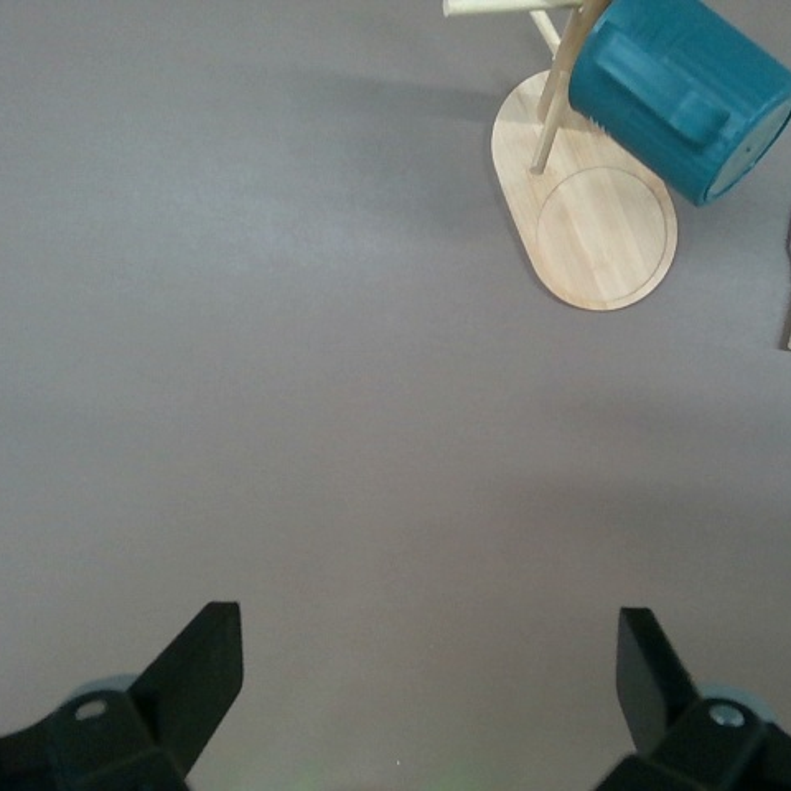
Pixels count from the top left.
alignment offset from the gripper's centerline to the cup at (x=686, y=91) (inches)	right: 4.4, up: 7.8
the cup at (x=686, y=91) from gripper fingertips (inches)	10.9
